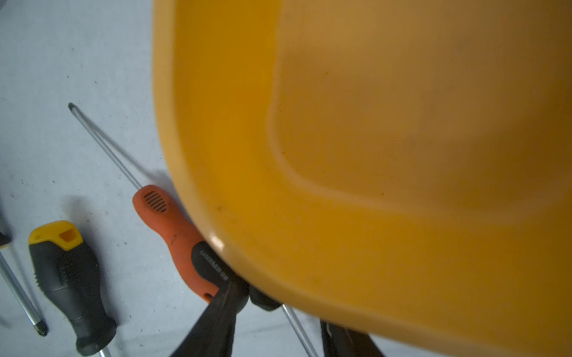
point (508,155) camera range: 93 mm
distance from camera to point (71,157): 127 mm
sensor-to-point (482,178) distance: 96 mm
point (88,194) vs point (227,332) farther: Point (88,194)
